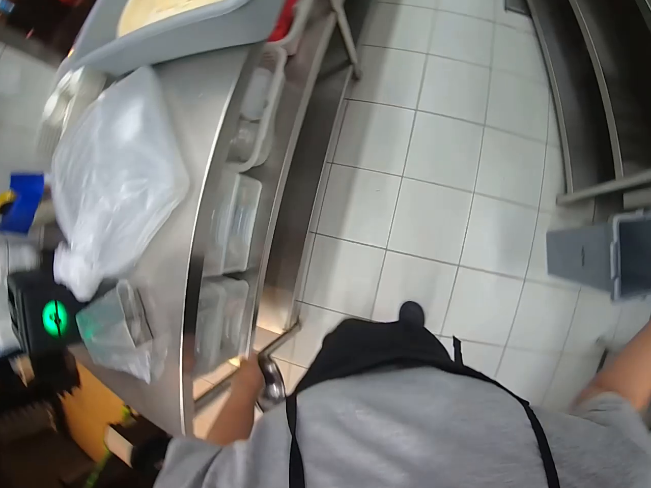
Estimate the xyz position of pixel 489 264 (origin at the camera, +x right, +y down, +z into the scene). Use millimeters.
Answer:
(657, 91, 1141)

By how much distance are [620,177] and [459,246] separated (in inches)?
27.27

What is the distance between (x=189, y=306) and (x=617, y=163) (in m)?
1.13

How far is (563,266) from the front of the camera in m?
1.05

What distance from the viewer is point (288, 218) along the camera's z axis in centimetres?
118.1

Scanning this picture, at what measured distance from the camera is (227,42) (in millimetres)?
424

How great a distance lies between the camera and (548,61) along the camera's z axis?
919 millimetres

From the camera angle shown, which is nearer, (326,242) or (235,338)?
(235,338)

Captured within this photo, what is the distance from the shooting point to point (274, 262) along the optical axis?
1198mm

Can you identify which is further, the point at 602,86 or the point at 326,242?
the point at 326,242

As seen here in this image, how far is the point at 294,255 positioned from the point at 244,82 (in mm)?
780

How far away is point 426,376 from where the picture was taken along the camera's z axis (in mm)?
261

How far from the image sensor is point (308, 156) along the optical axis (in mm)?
1157

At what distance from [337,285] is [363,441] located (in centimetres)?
111.8

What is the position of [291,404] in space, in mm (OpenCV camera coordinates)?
(-32, 132, 234)

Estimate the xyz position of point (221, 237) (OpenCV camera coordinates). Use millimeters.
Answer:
(-236, -13, 686)

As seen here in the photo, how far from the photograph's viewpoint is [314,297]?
1.33 m

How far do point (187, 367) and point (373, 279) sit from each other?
884mm

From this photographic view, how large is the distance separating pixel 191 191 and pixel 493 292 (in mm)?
1153

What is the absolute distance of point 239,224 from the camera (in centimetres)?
79.2
